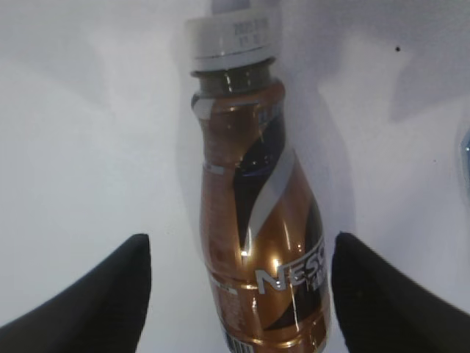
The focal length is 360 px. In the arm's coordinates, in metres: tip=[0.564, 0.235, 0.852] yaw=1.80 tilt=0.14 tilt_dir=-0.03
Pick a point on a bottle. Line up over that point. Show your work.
Bottle: pixel (261, 232)
Spot straight below the gripper: (244, 216)
Gap right in the picture: about 0.007 m
Gap up in the picture: about -0.006 m
Picture right, in the arm's axes = (cos(yaw), sin(yaw)) = (cos(1.80), sin(1.80)) = (-0.227, 0.974)
Picture up, in the arm's axes = (-sin(yaw), cos(yaw)) = (-0.974, -0.227)
Move = gap right * picture right + gap up * picture up = 0.007 * (-0.227, 0.974) + (-0.006) * (-0.974, -0.227) = (0.004, 0.008) m
Goal = tip + move = (0.564, 0.235) + (0.004, 0.008) = (0.568, 0.243) m
Distance to move = sqrt(0.004^2 + 0.008^2) = 0.009 m
Already lined up (within 0.02 m)? 0.009 < 0.02, so yes
